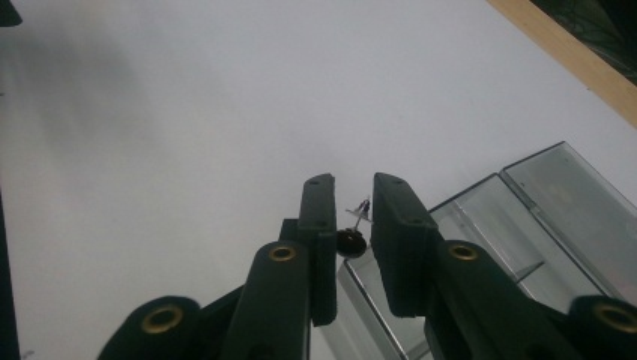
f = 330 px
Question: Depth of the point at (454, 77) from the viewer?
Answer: 32.6 centimetres

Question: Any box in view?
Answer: yep

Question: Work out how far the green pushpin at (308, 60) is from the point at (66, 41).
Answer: no green pushpin in view

